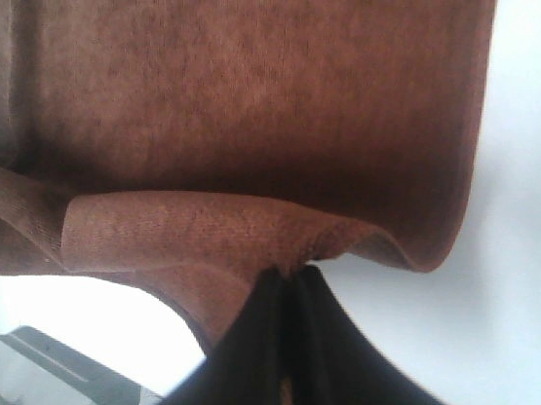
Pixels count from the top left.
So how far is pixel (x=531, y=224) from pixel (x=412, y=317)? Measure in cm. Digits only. 6.0
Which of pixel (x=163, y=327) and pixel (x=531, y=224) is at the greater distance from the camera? pixel (x=163, y=327)
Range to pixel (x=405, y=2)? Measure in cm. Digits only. 17.6
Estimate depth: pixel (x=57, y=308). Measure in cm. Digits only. 34.8
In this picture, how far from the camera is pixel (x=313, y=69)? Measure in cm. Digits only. 20.2
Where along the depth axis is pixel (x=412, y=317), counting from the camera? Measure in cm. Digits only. 19.7
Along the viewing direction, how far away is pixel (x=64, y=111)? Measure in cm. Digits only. 29.4
